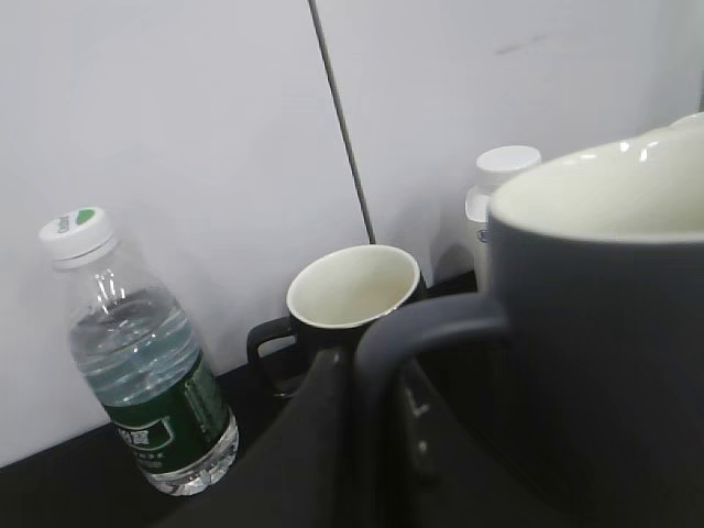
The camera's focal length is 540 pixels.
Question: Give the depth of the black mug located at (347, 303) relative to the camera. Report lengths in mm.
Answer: 353 mm

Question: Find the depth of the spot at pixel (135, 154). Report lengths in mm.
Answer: 329 mm

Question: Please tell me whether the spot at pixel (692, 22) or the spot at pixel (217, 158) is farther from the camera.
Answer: The spot at pixel (692, 22)

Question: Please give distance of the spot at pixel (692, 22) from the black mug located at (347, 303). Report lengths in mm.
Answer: 354 mm

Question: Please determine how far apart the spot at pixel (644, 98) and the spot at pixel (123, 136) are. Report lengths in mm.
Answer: 398 mm

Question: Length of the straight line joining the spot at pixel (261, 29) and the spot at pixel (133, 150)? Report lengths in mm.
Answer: 106 mm

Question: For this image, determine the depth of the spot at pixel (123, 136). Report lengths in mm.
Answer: 323 mm

